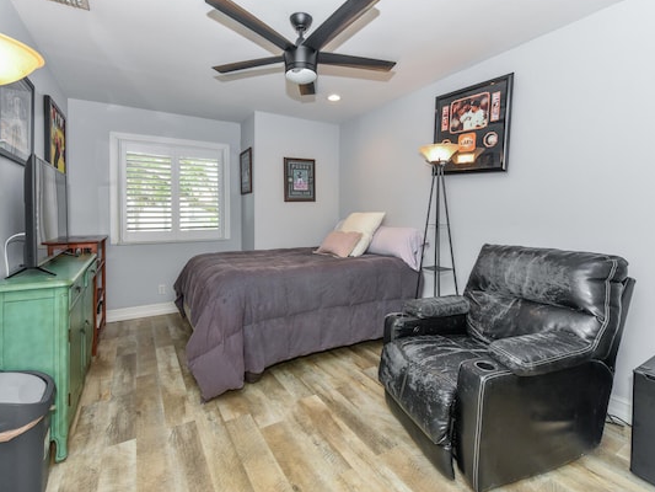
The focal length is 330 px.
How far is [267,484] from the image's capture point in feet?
5.01

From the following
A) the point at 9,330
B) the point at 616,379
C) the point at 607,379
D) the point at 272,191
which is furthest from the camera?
the point at 272,191

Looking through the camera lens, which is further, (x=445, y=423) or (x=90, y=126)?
(x=90, y=126)

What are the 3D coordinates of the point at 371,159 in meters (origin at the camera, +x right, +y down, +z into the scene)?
(0.55, -1.10, 4.14)

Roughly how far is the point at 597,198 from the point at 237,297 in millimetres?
2477

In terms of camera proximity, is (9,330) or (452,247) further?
(452,247)

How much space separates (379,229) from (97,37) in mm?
2919

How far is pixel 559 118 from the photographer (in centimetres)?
236

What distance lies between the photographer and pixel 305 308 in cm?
262

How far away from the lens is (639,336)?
6.69ft

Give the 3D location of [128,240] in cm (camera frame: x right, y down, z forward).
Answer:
(-241, -7, 384)

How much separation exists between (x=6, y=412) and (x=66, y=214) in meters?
1.97

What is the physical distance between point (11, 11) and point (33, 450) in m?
2.46

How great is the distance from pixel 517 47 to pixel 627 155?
116 centimetres

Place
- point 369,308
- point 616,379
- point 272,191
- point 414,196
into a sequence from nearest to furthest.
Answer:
point 616,379
point 369,308
point 414,196
point 272,191

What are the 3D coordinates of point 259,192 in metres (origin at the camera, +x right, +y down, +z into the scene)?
(-0.87, -0.69, 4.14)

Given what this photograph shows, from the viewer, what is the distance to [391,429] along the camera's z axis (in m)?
1.95

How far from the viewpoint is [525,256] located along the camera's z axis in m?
2.07

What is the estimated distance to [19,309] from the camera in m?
1.48

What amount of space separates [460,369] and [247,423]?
4.19ft

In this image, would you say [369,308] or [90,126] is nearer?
[369,308]

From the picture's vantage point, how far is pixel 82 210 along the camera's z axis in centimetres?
361

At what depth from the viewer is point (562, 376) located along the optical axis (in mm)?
1574
